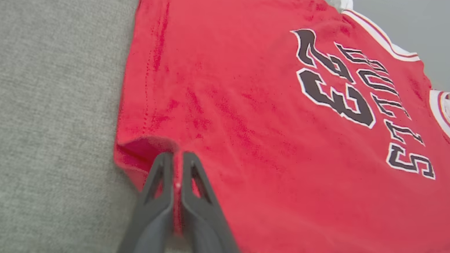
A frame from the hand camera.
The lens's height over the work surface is 5.2 inches.
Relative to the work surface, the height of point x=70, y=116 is 0.0 inches.
